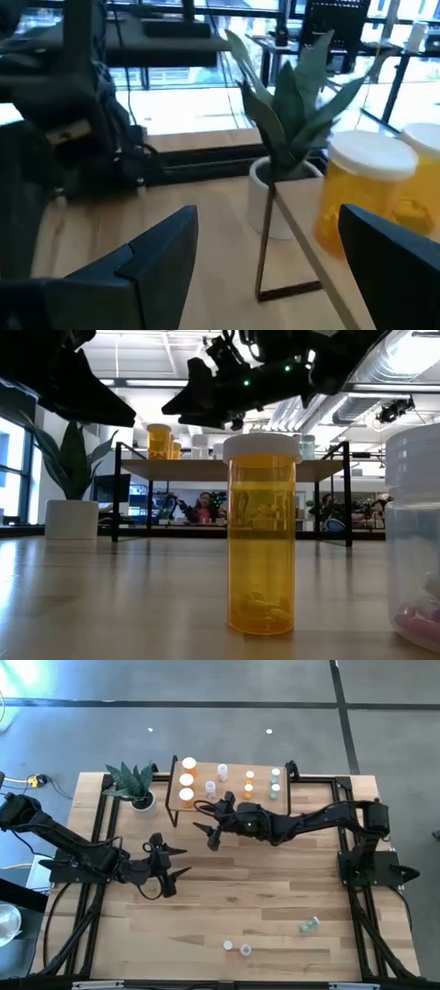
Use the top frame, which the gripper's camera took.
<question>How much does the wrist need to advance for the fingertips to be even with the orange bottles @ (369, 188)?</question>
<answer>4.4 cm</answer>
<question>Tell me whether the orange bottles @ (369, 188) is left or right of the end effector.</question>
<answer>right</answer>
